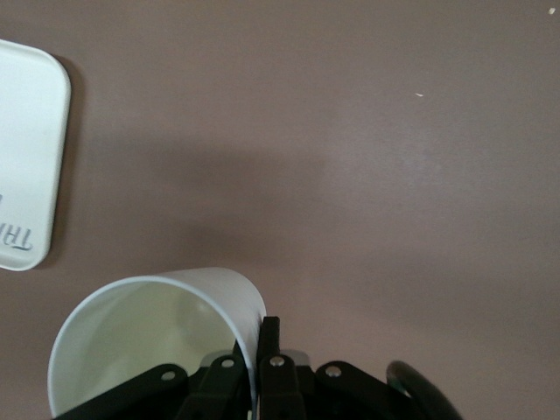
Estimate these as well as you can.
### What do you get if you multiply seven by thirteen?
Seven times thirteen is 91.

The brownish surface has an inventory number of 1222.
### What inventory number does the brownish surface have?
It's 1222.

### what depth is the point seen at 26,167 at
Close to 0.337m.

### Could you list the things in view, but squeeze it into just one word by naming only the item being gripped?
Cup

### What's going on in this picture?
A black gripper is holding a white cup by its side above a plain brownish surface, with part of a white object with rounded corners at the left edge.

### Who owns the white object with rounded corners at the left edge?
The photo doesn't show who owns it, so I can't tell.

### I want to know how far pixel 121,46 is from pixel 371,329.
My estimate is 0.367m.

